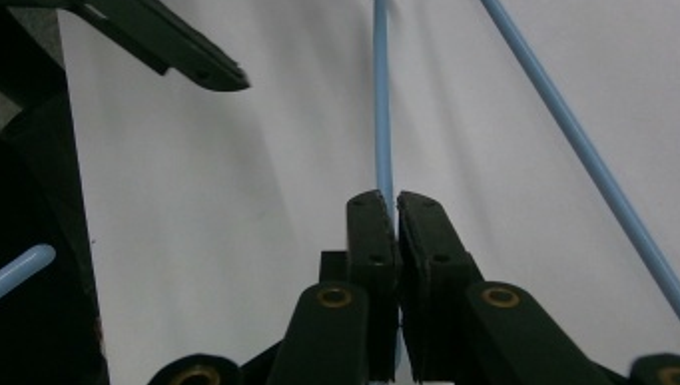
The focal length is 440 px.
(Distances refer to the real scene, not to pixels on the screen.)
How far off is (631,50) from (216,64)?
14.5 cm

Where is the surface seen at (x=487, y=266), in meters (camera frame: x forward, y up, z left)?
(0.145, -0.025, -0.050)

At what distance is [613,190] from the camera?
0.470ft

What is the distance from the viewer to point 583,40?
15.9cm

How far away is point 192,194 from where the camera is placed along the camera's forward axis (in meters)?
0.175

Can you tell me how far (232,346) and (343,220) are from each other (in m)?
0.060

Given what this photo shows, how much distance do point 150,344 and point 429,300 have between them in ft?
0.428

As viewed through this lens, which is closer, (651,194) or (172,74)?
(651,194)

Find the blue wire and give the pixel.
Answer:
(383, 112)

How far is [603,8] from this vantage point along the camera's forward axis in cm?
16.1

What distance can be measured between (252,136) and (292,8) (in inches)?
2.37

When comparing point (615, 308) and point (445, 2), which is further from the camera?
point (445, 2)

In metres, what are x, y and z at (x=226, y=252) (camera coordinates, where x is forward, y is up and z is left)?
(0.166, -0.023, 0.043)

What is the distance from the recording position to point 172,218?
0.174m

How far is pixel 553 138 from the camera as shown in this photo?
152mm

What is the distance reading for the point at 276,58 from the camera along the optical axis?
0.605 ft

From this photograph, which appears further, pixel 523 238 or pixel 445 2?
pixel 445 2

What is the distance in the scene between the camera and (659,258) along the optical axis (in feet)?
0.442
